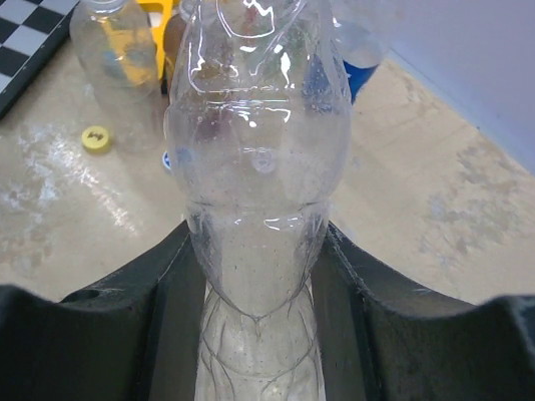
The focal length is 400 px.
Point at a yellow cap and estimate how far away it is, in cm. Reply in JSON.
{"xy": [96, 137], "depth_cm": 42.3}
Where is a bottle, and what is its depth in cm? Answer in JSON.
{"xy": [111, 38], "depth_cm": 29.0}
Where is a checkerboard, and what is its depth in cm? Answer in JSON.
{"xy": [2, 18], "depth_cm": 45.8}
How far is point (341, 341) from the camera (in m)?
0.078
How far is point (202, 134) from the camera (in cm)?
8.7
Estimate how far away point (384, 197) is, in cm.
46.5
